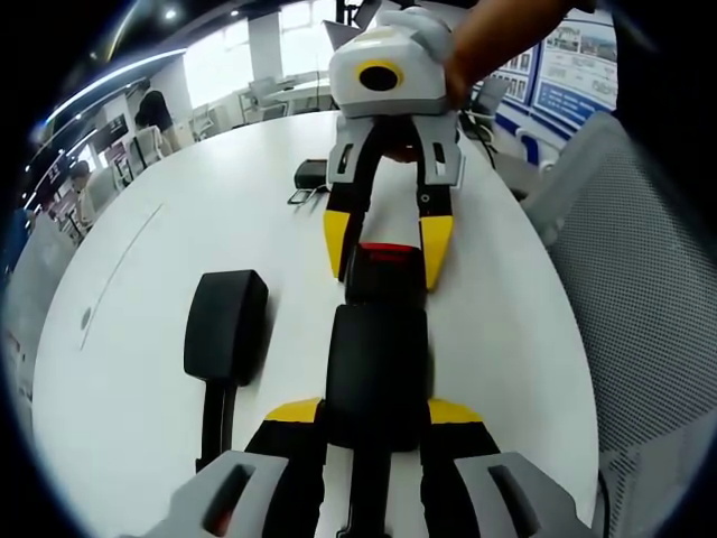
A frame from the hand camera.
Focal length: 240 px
From the viewpoint of this photo, the surface at (333, 370) is 10.2 cm away.
The surface at (308, 164) sits 24.1 cm from the camera.
Out of the surface at (397, 179) and the surface at (257, 116), closest to the camera is the surface at (397, 179).
Along the camera's viewing axis, the surface at (484, 263) is 17.7 cm out.
Measured from the camera, the surface at (230, 185) is 28.0 cm away.
Taking depth into account, the surface at (484, 263) and the surface at (230, 185) are 33.8 cm apart.
The range from the camera to the surface at (235, 124) is 340.0 cm.
